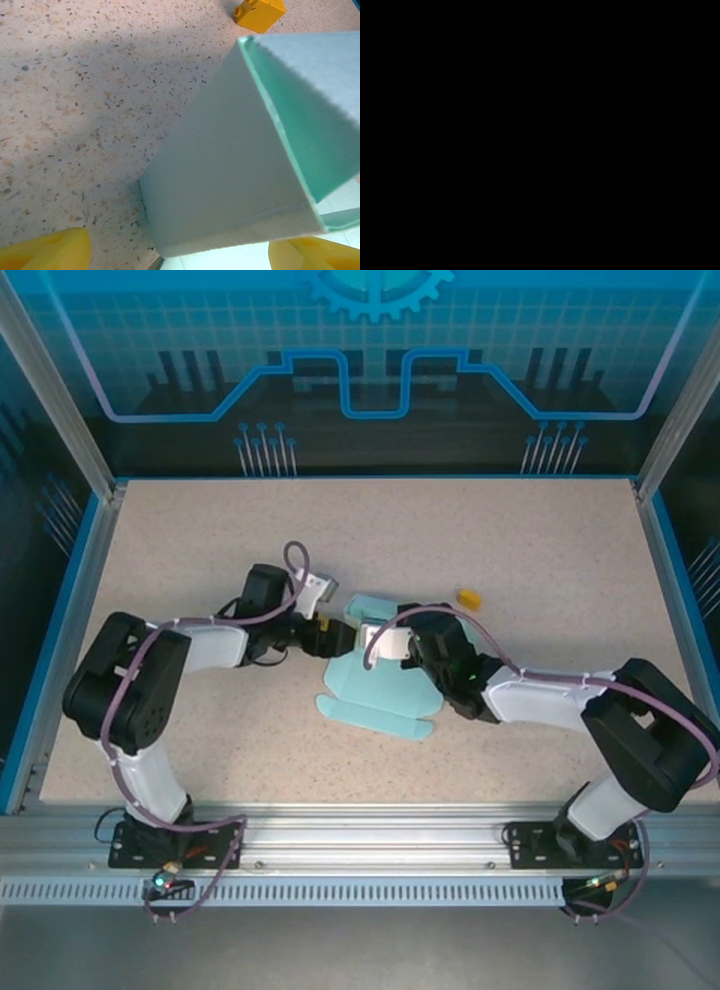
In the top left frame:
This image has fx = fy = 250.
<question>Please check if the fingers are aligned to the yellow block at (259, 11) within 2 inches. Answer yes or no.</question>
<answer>no</answer>
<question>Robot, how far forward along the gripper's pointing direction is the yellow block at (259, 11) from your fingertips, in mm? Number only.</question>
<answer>205</answer>
